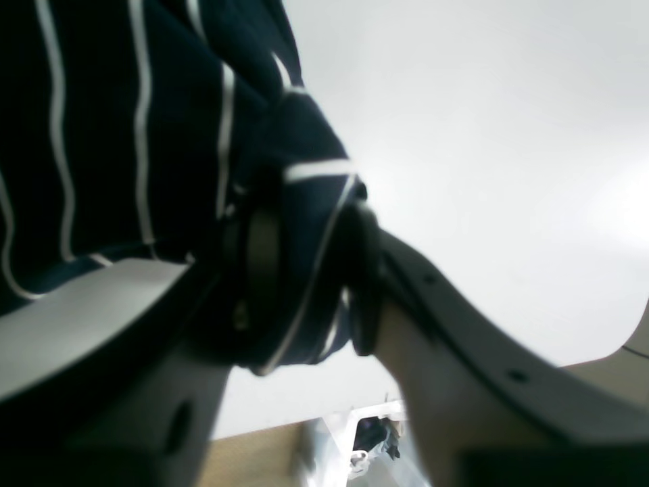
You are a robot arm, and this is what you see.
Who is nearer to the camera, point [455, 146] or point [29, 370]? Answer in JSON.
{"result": "point [29, 370]"}
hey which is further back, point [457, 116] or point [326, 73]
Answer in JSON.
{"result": "point [457, 116]"}
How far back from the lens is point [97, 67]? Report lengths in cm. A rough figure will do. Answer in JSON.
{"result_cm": 14}
